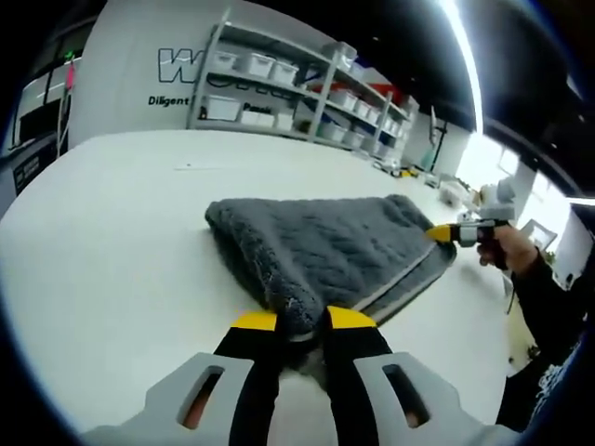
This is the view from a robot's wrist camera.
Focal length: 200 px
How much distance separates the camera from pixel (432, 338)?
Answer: About 5.0 in from the camera.
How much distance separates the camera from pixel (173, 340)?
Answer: About 3.3 in from the camera.
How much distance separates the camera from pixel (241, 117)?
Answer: About 81.9 in from the camera.
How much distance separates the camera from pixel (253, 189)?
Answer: About 12.3 in from the camera.
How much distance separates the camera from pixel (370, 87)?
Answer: About 99.8 in from the camera.
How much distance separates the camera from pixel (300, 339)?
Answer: About 3.7 in from the camera.
